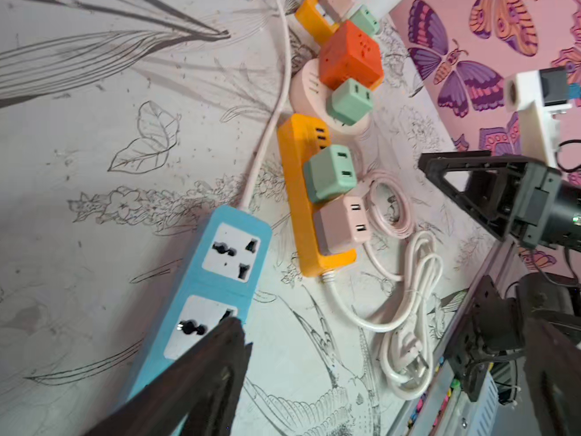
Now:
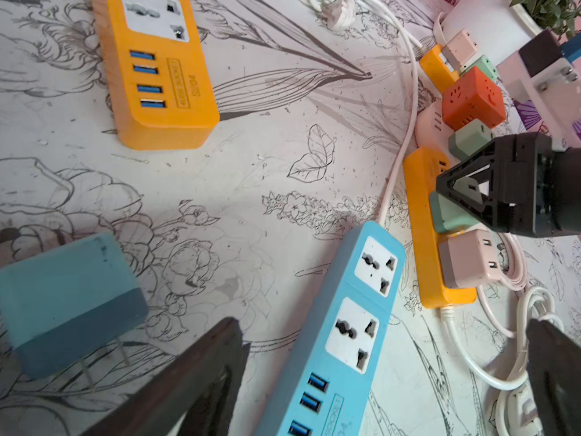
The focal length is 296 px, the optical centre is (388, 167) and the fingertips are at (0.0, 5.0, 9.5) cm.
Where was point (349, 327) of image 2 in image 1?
[198, 324]
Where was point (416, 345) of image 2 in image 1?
[296, 314]
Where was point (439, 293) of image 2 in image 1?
[315, 262]
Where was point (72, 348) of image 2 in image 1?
out of view
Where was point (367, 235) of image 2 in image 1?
[219, 222]
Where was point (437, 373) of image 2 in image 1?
[321, 333]
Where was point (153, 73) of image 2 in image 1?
out of view
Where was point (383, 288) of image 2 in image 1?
[242, 273]
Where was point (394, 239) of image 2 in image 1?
[257, 220]
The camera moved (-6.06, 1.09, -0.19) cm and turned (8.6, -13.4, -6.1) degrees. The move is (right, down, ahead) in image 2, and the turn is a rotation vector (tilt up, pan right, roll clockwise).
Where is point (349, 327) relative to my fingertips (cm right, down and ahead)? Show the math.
In image 1: (198, 324)
Lens distortion: small
Corrected for the turn = (198, 324) rotated by (-8.6, 13.4, 6.1) degrees = (257, 345)
Parallax in x = 257 - 349 = -92 px
Pixels from centre = 257 - 388 = -131 px
Depth = (focal length × move right - pixels from centre × move ahead) / parallax = (296 × (-6.06) - (-131) × (-0.19)) / (-92) = (-1793.76 - 24.89) / (-92) = -1818.65 / (-92) = 19.8 cm
Right of the camera ≈ -2.6 cm
Down from the camera ≈ 10.1 cm
From the fingertips = (right, down, depth) - fingertips = (-2.6, 10.1, 19.8) - (0.0, 5.0, 9.5) = (-2.6, 5.1, 10.3) cm
Between the fingers? no
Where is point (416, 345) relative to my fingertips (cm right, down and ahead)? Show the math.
In image 1: (296, 314)
Lens distortion: small
Corrected for the turn = (296, 314) rotated by (-8.6, 13.4, 6.1) degrees = (346, 357)
Parallax in x = 346 - 416 = -70 px
Pixels from centre = 346 - 388 = -42 px
Depth = (focal length × move right - pixels from centre × move ahead) / parallax = (296 × (-6.06) - (-42) × (-0.19)) / (-70) = (-1793.76 - 7.98) / (-70) = -1801.74 / (-70) = 25.7 cm
Right of the camera ≈ 2.5 cm
Down from the camera ≈ 14.5 cm
From the fingertips = (right, down, depth) - fingertips = (2.5, 14.5, 25.7) - (0.0, 5.0, 9.5) = (2.5, 9.5, 16.2) cm
Between the fingers? no
